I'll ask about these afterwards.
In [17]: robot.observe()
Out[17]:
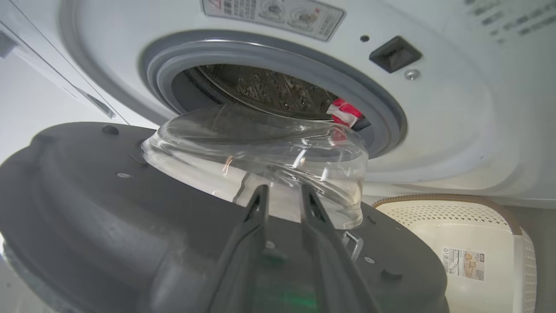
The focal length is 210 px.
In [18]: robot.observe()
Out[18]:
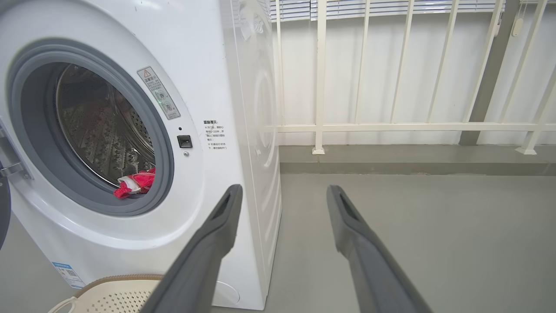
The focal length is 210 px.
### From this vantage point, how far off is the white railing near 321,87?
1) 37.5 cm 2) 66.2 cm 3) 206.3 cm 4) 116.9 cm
4

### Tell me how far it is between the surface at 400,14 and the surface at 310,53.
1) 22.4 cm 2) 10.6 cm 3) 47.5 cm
3

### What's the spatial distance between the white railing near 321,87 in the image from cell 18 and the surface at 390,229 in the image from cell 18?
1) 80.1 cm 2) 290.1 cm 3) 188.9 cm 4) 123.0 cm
1

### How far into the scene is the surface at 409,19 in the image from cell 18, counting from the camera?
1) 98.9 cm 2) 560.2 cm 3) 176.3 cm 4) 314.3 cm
1

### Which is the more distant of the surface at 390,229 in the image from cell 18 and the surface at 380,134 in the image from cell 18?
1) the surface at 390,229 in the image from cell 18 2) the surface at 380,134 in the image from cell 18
2

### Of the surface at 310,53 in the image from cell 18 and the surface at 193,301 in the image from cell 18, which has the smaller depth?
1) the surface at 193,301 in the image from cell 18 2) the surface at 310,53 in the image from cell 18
1

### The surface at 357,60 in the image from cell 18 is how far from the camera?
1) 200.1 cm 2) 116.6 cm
2

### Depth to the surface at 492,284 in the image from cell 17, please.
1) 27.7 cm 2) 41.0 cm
2

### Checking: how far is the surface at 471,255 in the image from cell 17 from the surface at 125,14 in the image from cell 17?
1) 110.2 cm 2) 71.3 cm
2

